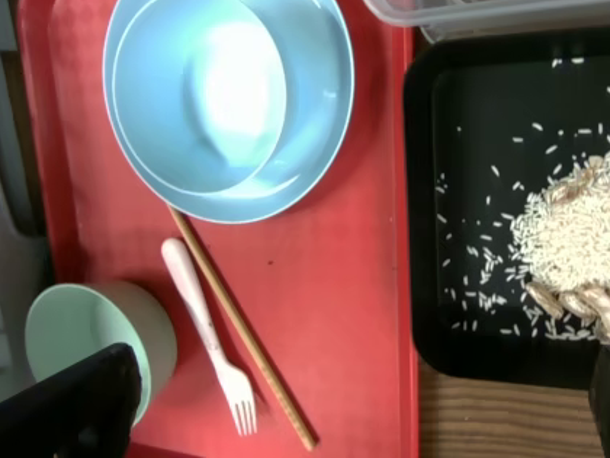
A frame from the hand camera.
Give the distance from the end effector fingertips to the chopstick near (x=196, y=247). Use metres. Answer in a sentence.
The distance from the fingertips to the chopstick near (x=196, y=247) is 0.281 m.
Calculate the gripper-frame translation, excluding approach, that aligns the gripper with the black tray near (x=487, y=87). Use metres. Answer in a sentence.
For the TCP to aim directly at the black tray near (x=487, y=87), the required in-plane correction is 0.070 m to the right and 0.014 m up.
Am I, at my fingertips, closer than 0.1 m to the red tray near (x=312, y=263)? Return a boolean.
false
Along the gripper's forward direction, how far do the fingertips have left to the black tray near (x=487, y=87)? Use metres. Answer in a sentence.
Counting only the direction the gripper points, the black tray near (x=487, y=87) is ahead of the jaw tips by 0.204 m.
